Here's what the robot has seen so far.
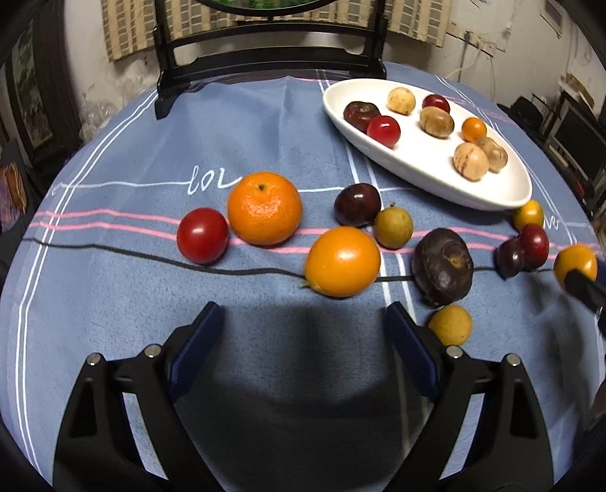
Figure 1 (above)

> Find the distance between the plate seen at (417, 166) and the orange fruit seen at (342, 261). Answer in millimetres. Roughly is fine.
87 millimetres.
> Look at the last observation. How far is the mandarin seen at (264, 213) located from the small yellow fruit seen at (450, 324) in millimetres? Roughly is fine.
114 millimetres.
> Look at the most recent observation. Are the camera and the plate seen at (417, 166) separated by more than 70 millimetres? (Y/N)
Y.
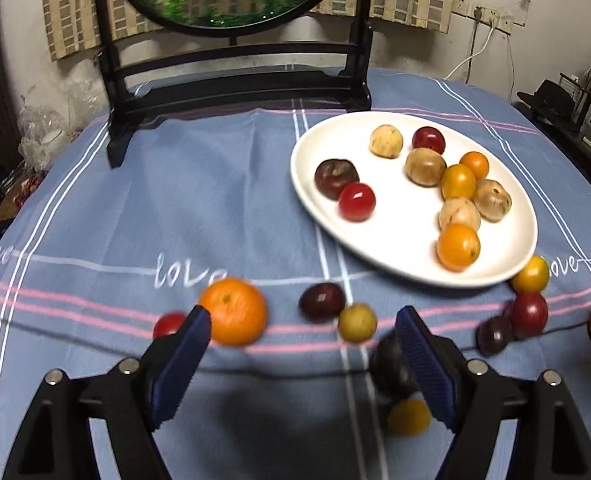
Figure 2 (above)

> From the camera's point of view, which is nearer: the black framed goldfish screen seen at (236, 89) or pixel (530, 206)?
Pixel (530, 206).
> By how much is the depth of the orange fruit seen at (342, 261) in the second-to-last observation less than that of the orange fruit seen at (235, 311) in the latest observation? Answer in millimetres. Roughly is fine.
57 millimetres.
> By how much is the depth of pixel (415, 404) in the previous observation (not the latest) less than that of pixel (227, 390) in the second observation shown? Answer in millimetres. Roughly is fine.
68 millimetres.
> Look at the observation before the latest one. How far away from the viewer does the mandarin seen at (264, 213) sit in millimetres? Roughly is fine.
122 millimetres.
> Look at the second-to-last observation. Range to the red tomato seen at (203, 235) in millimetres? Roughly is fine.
117 millimetres.
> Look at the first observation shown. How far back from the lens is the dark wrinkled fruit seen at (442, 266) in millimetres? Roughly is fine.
112 millimetres.
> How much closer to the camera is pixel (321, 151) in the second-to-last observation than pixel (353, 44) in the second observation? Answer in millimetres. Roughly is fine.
131 millimetres.
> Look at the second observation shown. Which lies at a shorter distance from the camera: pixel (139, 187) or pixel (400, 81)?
Pixel (139, 187).
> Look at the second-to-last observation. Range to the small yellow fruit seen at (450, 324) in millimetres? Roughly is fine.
95 millimetres.
